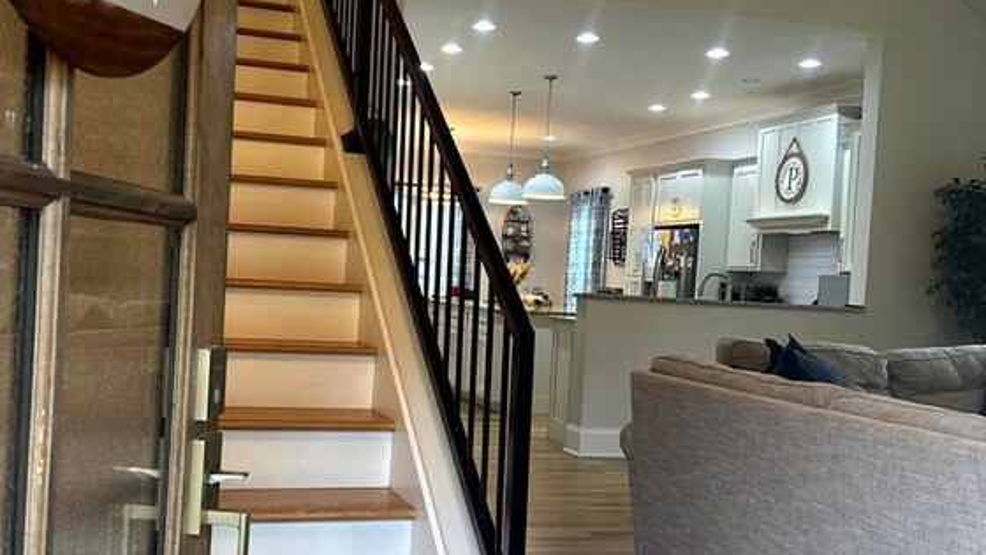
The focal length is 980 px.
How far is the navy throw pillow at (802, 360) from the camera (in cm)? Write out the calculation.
Opposite edges: (766, 371), (840, 378)
Real size ≈ 27.9 cm
Size in the image = √((840 − 766)² + (378 − 371)²) = 74 px
Depth = focal length × real size / size in the image = 980 × 27.9 / 74 = 369.5 cm
